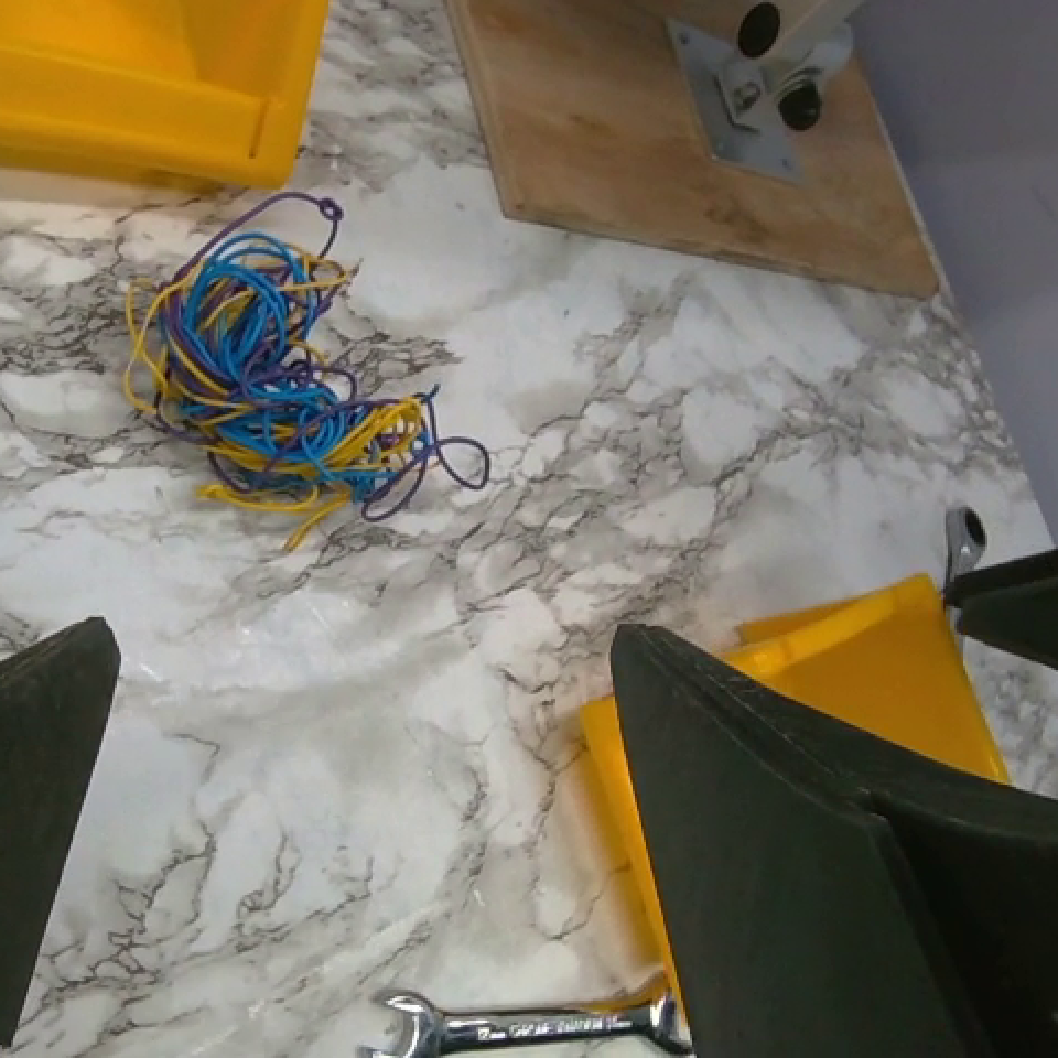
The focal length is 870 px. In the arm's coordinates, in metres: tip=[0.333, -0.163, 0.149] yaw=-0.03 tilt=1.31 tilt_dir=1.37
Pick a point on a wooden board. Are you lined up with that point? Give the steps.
Wooden board: pixel (598, 148)
Spot straight below the gripper: (141, 747)
Error right in the image ≈ 0.196 m
Error up in the image ≈ 0.321 m
Image right, in the arm's axes = (cos(yaw), sin(yaw)) = (cos(-0.03), sin(-0.03)) = (1.000, -0.030)
Image up, in the arm's axes = (-sin(yaw), cos(yaw)) = (0.030, 1.000)
Move = error right × image right + error up × image up = 0.196 × (1.000, -0.030) + 0.321 × (0.030, 1.000) = (0.206, 0.315) m
Target = tip + move = (0.333, -0.163) + (0.206, 0.315) = (0.539, 0.152) m
Distance to move = √(0.206² + 0.315²) = 0.376 m
Lined up (within 0.02 m)? 0.376 ≥ 0.02, so no
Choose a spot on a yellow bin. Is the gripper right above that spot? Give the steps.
Yellow bin: pixel (175, 87)
Spot straight below the gripper: (141, 747)
Error right in the image ≈ -0.028 m (measured parallel to the ground, though from here the point appears right of the landing spot)
Error up in the image ≈ 0.194 m
Image right, in the arm's axes = (cos(yaw), sin(yaw)) = (cos(-0.03), sin(-0.03)) = (1.000, -0.030)
Image up, in the arm's axes = (-sin(yaw), cos(yaw)) = (0.030, 1.000)
Move = error right × image right + error up × image up = -0.028 × (1.000, -0.030) + 0.194 × (0.030, 1.000) = (-0.022, 0.195) m
Target = tip + move = (0.333, -0.163) + (-0.022, 0.195) = (0.311, 0.032) m
Distance to move = √((-0.022)² + 0.195²) = 0.196 m
Lined up (within 0.02 m)? 0.196 ≥ 0.02, so no
